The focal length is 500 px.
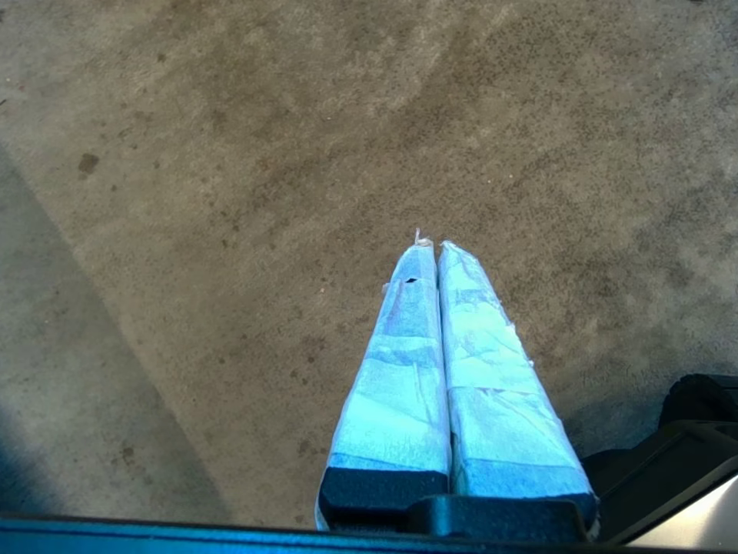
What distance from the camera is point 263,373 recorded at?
0.565 metres

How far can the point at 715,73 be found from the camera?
1.687 feet

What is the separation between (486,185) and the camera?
53.5cm

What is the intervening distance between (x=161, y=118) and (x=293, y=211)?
0.172m

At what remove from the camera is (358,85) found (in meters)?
0.533

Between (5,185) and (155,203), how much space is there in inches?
6.58

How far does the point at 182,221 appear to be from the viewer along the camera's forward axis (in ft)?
1.817

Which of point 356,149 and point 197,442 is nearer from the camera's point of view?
point 356,149

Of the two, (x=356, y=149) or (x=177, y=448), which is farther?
(x=177, y=448)

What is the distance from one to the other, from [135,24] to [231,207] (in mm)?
216

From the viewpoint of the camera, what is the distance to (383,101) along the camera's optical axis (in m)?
0.533

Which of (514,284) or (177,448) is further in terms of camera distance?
(177,448)

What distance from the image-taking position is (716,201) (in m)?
0.525

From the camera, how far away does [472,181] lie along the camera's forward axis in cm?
53.6

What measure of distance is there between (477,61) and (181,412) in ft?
1.661

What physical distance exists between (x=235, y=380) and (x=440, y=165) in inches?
13.00

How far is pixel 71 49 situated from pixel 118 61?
0.051 m

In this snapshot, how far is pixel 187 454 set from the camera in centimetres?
57.8

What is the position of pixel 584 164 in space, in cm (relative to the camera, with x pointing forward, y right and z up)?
(52.9, 23.3, 12.1)

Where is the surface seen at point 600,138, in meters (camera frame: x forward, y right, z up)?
(0.525, 0.249, 0.149)

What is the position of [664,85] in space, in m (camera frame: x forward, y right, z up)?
(0.517, 0.315, 0.204)
